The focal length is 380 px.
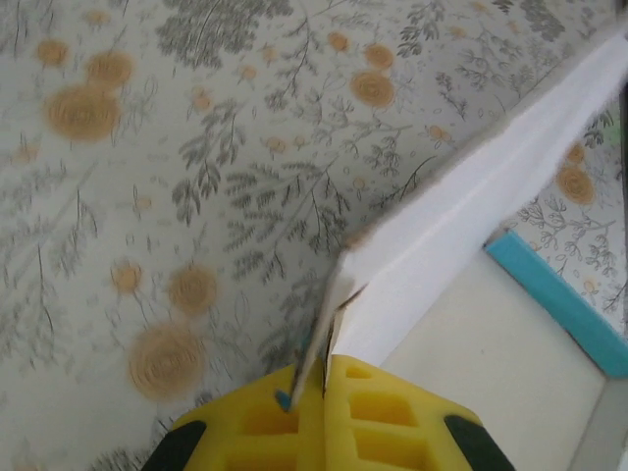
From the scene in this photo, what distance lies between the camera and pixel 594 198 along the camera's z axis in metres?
0.341

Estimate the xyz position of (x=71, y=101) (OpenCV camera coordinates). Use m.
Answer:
(-0.165, -0.090, 0.254)

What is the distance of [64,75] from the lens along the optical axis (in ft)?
0.854

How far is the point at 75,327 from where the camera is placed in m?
0.205

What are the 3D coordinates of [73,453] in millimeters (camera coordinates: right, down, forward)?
(-119, 106, 185)

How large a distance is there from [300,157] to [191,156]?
76mm

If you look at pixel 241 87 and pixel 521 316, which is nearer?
pixel 521 316

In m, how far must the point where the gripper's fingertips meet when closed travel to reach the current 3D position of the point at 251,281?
0.151

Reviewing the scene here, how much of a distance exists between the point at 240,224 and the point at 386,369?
129 mm

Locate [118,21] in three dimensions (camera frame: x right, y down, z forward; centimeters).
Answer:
(-15.2, -16.4, 28.8)

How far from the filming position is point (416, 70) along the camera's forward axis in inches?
13.66

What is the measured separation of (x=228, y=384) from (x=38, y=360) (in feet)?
0.320

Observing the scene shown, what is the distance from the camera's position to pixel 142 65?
0.913 feet

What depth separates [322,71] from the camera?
0.319m

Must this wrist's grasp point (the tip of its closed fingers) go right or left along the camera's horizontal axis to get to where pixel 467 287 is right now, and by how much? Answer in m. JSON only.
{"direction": "right", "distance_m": 0.104}

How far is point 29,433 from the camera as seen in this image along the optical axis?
18.4 centimetres

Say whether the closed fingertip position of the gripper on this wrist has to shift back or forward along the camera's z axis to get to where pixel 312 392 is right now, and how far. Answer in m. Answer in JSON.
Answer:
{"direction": "back", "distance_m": 0.020}

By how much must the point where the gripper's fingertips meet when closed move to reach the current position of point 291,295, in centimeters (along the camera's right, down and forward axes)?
(-1.8, 0.3, 14.7)

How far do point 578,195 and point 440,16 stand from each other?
0.222 metres

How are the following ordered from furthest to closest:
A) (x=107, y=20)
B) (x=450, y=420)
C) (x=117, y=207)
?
(x=107, y=20)
(x=117, y=207)
(x=450, y=420)

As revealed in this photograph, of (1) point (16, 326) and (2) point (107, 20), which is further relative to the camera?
(2) point (107, 20)

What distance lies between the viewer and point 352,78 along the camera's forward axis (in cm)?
32.4

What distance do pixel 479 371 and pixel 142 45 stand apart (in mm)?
333

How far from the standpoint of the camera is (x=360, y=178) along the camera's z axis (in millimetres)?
287

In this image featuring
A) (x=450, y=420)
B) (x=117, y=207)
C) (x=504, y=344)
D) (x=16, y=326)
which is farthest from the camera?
(x=504, y=344)

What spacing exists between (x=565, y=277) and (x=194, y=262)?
27.9cm

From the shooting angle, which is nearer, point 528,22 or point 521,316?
point 521,316
